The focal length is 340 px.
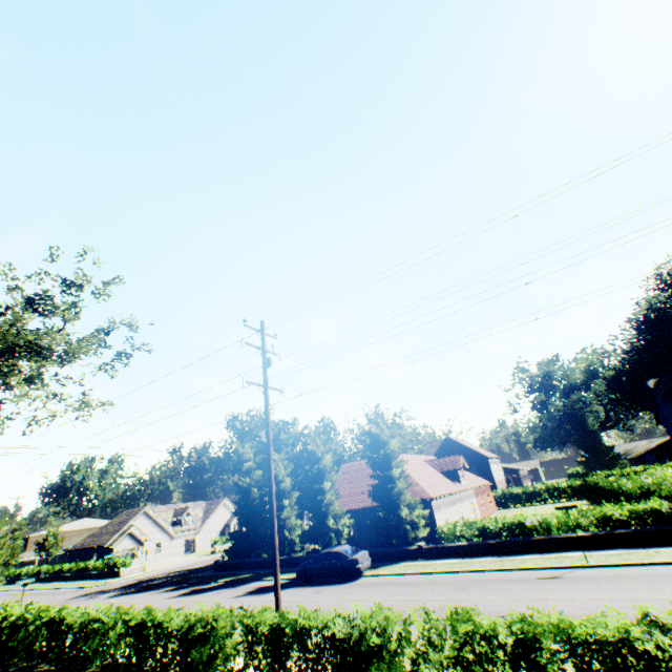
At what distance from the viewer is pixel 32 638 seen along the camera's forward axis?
1464 cm

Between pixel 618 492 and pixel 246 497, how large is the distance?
33.8 m

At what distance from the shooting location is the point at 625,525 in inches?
705

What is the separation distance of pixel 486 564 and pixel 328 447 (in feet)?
49.4

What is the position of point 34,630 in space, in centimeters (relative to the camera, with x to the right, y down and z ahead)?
(-1425, 1390, 1586)

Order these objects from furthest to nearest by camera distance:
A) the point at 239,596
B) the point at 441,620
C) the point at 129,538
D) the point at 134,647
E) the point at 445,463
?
1. the point at 129,538
2. the point at 445,463
3. the point at 239,596
4. the point at 134,647
5. the point at 441,620

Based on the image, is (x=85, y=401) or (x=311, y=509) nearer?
(x=85, y=401)

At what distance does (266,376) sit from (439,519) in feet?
69.2

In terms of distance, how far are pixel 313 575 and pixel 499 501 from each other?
36.5 metres

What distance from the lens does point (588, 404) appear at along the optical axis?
72750 millimetres

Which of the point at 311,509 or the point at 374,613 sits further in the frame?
the point at 311,509

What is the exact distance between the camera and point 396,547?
911 inches

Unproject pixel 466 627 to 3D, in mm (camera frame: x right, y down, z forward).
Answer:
(2617, 5833, 6727)

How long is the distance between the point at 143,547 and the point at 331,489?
123 feet

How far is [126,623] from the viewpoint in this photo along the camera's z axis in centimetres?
1180

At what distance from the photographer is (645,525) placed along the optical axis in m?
17.5

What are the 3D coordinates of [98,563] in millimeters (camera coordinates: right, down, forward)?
(-29927, 28606, 42281)

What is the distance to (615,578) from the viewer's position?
525 inches

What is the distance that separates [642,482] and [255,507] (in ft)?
99.4

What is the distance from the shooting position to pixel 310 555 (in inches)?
1025

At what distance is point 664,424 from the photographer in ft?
127

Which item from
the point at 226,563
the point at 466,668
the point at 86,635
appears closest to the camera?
the point at 466,668

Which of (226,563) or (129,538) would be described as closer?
(226,563)
